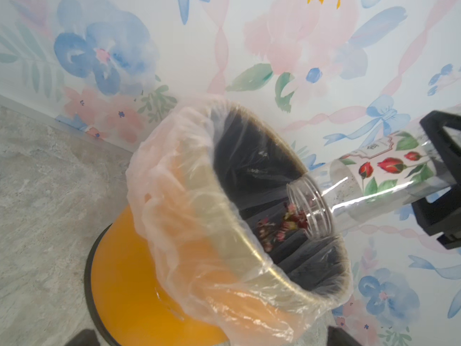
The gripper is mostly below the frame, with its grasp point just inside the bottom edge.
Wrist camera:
The TCP must translate sideways to align with the plastic liner at pixel column 212, row 169, by 0.1 cm to the left.
In the pointing direction, the distance still to close between the jaws and the plastic liner at pixel column 212, row 169 is 10.2 cm.
To line the gripper up with the plastic liner at pixel column 212, row 169 in its own frame, it must move 3.1 cm up.
